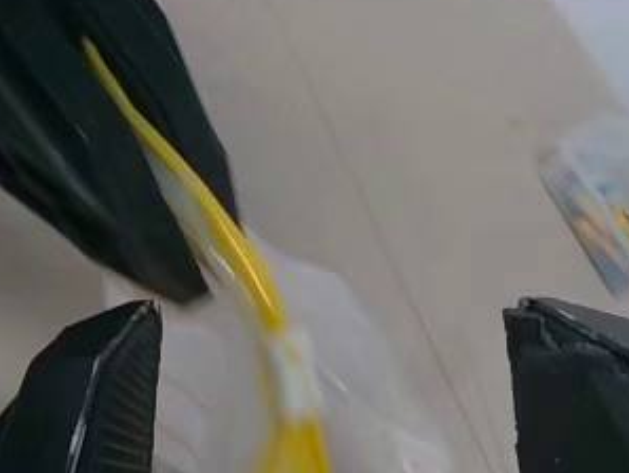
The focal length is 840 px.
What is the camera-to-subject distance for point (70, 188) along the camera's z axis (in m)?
0.113

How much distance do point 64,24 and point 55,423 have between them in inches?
2.90

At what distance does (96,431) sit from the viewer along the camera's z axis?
0.071 metres

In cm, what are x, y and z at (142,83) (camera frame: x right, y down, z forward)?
(-2.6, -2.3, 12.6)

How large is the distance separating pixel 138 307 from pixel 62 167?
1.24 inches

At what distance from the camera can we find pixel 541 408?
89 mm

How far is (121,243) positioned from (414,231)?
0.841ft

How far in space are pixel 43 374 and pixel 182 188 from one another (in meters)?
0.051

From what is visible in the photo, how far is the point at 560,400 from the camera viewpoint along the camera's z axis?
0.083 metres

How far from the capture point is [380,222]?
34.7 cm

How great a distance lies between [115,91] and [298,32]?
0.283 metres

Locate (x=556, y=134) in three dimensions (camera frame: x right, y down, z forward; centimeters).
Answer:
(15.1, -6.4, 53.6)

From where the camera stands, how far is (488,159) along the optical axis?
0.455 metres

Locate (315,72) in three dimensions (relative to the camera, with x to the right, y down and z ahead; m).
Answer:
(0.000, -0.075, 0.384)

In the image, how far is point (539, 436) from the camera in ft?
0.290

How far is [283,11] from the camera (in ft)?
1.298

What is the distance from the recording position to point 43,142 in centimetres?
11.3
